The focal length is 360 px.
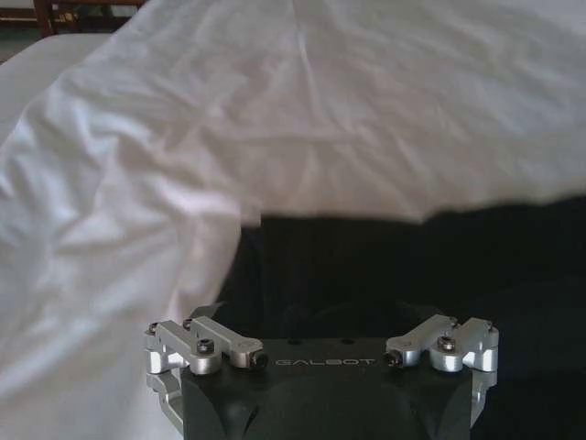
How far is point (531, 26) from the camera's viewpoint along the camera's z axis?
2.692ft

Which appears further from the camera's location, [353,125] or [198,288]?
[353,125]

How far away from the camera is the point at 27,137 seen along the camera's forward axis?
37.9 cm

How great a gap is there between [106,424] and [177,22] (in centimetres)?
84.3

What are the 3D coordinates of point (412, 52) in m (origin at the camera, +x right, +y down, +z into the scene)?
(0.217, -0.320, 0.666)

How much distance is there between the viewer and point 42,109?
444 mm

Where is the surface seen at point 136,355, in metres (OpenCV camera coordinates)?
(-0.096, 0.078, 0.216)

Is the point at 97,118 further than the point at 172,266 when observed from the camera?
Yes

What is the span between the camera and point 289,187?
33.3cm

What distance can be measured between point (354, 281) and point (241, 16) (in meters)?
0.773

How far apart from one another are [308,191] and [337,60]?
0.381 meters

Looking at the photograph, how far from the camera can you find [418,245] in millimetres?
286

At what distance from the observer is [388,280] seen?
26.1cm

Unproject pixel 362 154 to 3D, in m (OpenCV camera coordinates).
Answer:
(0.074, -0.078, 0.398)

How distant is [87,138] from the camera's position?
40.3cm

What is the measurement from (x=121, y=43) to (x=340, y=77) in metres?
0.446

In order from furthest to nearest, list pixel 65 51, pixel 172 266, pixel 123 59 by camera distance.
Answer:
pixel 65 51 > pixel 123 59 > pixel 172 266

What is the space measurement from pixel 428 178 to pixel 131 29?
745mm

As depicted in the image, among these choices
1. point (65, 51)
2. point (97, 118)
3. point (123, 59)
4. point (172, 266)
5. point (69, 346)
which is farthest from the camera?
point (65, 51)

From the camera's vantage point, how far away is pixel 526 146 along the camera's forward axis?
44.0cm

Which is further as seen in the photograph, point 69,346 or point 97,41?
point 97,41

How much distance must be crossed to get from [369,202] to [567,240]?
162 mm

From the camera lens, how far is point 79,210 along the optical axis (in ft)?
1.068
